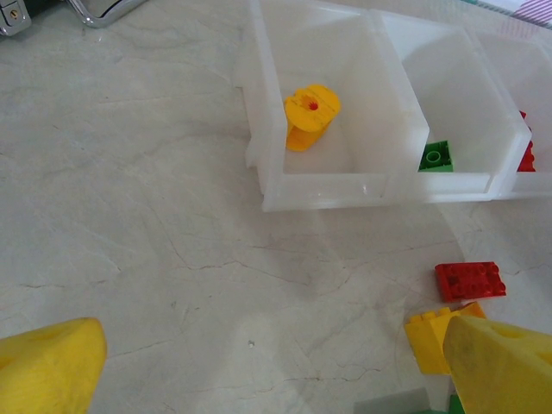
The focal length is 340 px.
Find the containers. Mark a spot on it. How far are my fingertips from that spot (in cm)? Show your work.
Where the fingertips would meet: pixel (274, 336), depth ≈ 9.3 cm
Containers: pixel (319, 190), depth ≈ 26.1 cm
Forward = object depth - fingertip depth = 26.1 - 9.3 = 16.8 cm
Right of the fingertips ≈ 3.6 cm
Down from the fingertips ≈ -4.9 cm
Total distance = √(forward² + right² + down²) = √(16.8² + 3.6² + (-4.9)²) = 17.9 cm
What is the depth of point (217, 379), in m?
0.222
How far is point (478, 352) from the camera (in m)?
0.080
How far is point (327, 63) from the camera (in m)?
0.354
